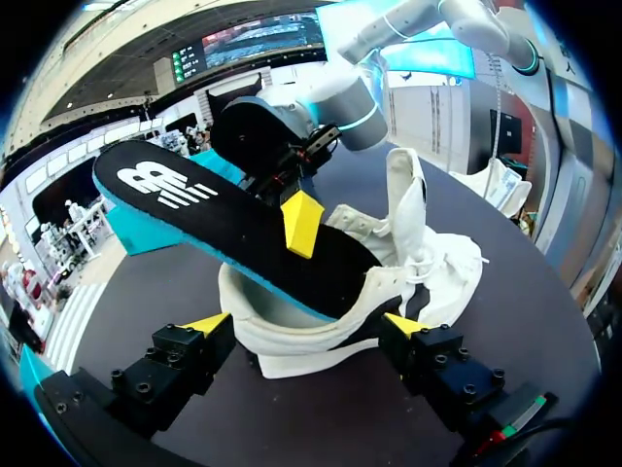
the spot at (250, 232) distance from lens (cm):
11.2
camera range to the spot at (251, 367) (cm):
18.3
depth reading for the spot at (294, 264) (cm):
12.3
Euclidean distance the spot at (250, 232) to the spot at (320, 146) (cm):
10.7
the spot at (441, 257) z-depth (cm):
15.4
